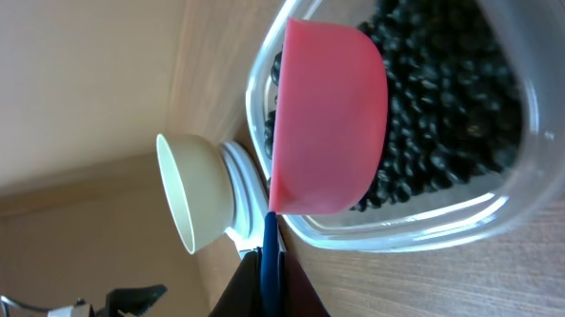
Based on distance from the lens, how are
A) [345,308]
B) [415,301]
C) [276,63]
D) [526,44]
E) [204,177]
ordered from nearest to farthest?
1. [526,44]
2. [276,63]
3. [415,301]
4. [345,308]
5. [204,177]

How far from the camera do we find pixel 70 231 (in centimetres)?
99.3

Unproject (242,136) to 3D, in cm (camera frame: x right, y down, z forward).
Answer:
(-5.6, -3.0, 42.6)

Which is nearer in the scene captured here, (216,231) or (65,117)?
(216,231)

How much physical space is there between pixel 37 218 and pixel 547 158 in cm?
125.7

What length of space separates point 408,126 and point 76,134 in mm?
892

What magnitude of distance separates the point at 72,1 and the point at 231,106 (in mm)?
279

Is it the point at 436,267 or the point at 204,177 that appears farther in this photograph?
the point at 204,177

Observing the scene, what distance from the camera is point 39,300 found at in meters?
0.92

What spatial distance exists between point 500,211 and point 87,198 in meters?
1.20

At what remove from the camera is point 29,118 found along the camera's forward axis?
2.153ft

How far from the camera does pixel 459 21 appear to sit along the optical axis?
0.11 m

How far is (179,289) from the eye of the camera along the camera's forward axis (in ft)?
3.47

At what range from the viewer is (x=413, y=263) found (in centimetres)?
21.5

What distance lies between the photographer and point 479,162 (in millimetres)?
121

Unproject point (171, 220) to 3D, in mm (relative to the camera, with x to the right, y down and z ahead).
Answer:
(-402, 225, 1109)

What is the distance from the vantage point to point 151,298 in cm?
48.4

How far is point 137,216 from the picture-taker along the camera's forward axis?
42.27 inches

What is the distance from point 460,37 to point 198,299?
1156 mm

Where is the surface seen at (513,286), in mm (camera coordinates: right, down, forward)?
(117, 65, 161)

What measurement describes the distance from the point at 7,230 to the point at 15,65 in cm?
71.4

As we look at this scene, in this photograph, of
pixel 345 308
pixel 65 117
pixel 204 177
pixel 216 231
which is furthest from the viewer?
pixel 65 117

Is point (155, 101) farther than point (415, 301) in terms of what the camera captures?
Yes
